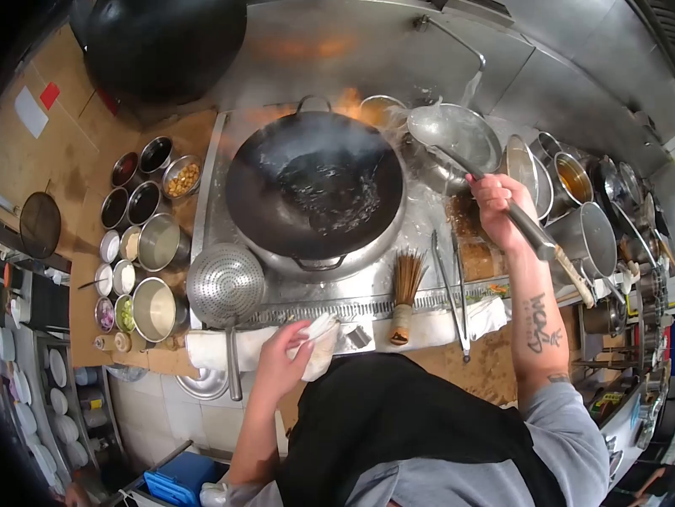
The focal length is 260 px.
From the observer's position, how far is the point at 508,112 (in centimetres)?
88.1

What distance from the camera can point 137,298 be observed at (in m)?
0.603

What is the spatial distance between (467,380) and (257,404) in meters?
1.430

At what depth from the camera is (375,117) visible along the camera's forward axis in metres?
0.760

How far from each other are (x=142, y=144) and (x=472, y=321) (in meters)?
1.449

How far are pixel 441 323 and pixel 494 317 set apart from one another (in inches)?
7.37

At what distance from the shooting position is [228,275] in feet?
2.345

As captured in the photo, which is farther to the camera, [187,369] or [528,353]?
[187,369]

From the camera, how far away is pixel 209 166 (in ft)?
2.573

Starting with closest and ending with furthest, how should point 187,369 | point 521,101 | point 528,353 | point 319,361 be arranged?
point 528,353, point 319,361, point 187,369, point 521,101

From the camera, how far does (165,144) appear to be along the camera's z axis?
744 millimetres

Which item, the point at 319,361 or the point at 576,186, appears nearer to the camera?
the point at 319,361

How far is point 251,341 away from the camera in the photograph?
62.8 centimetres

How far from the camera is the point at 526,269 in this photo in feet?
0.949

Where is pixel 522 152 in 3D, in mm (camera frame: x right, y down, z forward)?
(564, -313, 605)

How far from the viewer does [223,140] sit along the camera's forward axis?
82.9 cm

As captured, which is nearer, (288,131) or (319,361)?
(319,361)

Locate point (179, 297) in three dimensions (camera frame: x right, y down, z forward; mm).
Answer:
(-474, 130, 664)

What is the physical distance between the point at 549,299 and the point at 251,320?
0.730 m

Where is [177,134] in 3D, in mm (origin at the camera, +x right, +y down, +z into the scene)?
(-655, -465, 817)

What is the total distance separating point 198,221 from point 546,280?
2.893ft

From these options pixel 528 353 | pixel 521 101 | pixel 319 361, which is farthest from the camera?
pixel 521 101

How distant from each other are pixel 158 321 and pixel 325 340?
51.1cm
